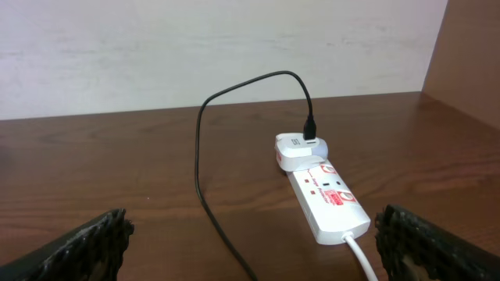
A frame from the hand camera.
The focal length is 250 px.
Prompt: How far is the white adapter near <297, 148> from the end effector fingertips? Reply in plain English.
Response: That's about 260 mm.

